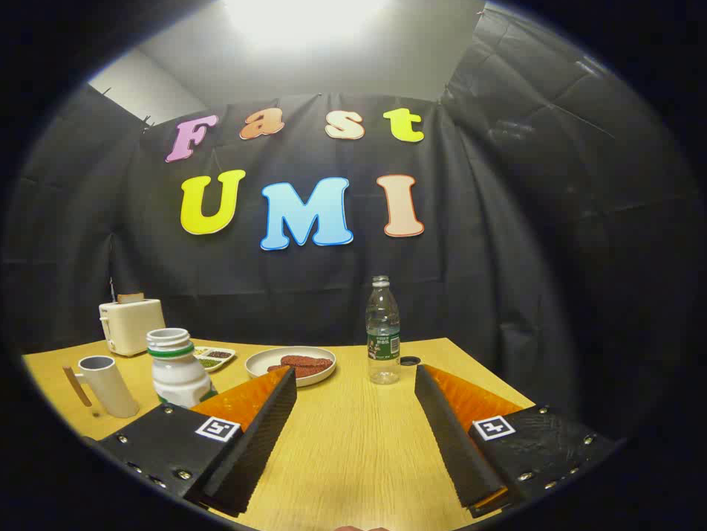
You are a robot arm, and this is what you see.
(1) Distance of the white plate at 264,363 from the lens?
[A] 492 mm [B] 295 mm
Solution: [A] 492 mm
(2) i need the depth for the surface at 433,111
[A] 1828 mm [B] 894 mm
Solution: [B] 894 mm
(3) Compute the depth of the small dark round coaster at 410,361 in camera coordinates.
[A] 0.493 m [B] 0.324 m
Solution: [A] 0.493 m
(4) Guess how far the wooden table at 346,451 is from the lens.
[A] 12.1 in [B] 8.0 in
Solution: [B] 8.0 in
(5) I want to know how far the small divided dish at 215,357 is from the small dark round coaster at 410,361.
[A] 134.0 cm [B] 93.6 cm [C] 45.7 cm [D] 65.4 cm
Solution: [C] 45.7 cm
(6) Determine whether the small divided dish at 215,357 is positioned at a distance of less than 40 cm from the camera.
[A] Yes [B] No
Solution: [B] No
